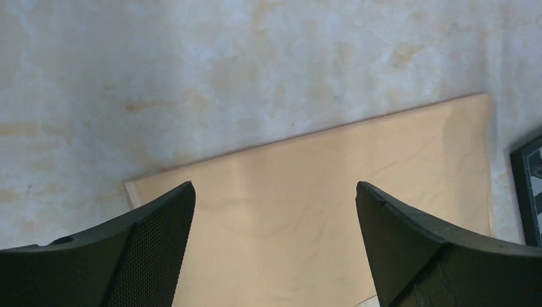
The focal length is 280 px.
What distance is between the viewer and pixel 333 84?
0.320 meters

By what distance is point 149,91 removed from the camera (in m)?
0.249

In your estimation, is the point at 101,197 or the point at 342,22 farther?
the point at 342,22

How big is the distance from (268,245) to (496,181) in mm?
400

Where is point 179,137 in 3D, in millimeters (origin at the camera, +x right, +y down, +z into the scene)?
(-91, -15, 262)

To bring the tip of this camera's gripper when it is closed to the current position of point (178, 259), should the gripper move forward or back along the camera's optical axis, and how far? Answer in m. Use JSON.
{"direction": "back", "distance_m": 0.026}

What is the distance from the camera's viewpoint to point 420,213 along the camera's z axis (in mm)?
98

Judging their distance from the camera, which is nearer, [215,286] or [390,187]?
[215,286]

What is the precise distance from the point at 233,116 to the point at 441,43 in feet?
1.025

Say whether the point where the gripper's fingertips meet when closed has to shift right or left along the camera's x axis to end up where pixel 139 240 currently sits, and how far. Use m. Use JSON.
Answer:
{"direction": "left", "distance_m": 0.043}

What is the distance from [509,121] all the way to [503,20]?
0.159 metres

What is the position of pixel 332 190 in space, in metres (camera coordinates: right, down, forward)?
(0.068, 0.044, 0.328)

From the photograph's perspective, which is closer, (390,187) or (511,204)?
(390,187)

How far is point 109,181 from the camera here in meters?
0.242

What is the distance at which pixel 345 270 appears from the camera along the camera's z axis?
34.3 centimetres

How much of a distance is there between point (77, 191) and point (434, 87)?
17.12 inches

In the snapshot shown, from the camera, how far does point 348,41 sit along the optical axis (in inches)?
12.75

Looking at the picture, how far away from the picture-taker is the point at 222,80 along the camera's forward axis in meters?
0.273

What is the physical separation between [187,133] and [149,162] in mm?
43

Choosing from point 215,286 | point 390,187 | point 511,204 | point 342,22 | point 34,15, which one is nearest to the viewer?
point 34,15

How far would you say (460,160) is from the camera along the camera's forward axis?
0.409 meters

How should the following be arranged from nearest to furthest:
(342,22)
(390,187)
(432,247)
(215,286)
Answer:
1. (432,247)
2. (215,286)
3. (342,22)
4. (390,187)

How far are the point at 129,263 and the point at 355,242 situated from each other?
0.310 metres

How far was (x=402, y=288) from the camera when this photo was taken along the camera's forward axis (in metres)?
0.095

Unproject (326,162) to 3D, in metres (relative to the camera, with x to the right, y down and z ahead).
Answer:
(0.060, 0.011, 0.323)

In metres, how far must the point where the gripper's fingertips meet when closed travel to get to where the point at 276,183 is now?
0.152

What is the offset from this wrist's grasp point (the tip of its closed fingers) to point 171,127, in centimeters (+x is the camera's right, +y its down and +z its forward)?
(-9.7, -4.4, 10.9)
